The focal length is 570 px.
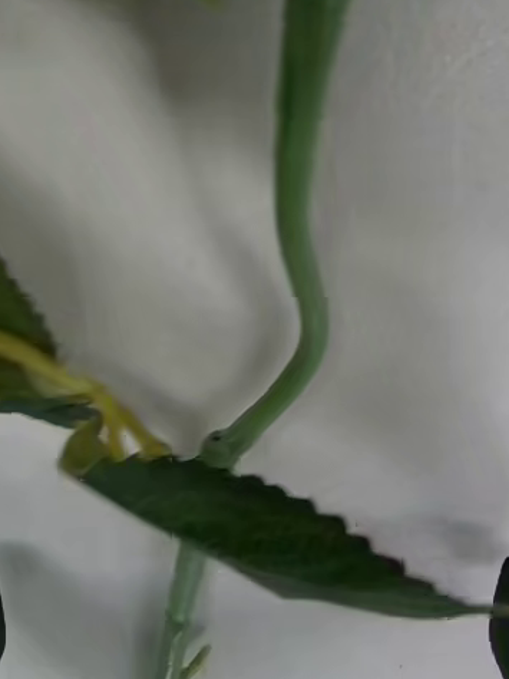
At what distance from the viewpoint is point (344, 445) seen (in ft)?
0.329

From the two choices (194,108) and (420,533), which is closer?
(194,108)

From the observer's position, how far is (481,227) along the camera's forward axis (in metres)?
0.083

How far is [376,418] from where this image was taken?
9.8 cm

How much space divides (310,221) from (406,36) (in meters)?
0.028

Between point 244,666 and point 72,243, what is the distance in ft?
0.319

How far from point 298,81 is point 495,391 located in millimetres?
59

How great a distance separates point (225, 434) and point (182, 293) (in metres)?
0.026

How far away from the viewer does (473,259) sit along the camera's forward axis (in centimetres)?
8.5

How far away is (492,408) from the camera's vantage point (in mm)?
97

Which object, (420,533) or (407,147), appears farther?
(420,533)

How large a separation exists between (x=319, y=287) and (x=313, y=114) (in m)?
0.026

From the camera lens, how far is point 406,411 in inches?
3.82

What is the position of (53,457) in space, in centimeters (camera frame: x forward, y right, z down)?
(10.2, -3.6, 2.1)

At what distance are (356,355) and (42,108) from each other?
0.198 ft

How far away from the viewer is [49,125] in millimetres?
77

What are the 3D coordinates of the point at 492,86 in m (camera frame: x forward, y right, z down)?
(0.075, 0.032, -0.034)

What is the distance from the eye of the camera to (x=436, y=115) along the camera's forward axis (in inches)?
3.01

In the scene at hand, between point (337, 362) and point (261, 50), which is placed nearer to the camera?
point (261, 50)

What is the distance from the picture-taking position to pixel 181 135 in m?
0.078

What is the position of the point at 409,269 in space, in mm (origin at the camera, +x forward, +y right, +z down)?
(86, 24, -11)
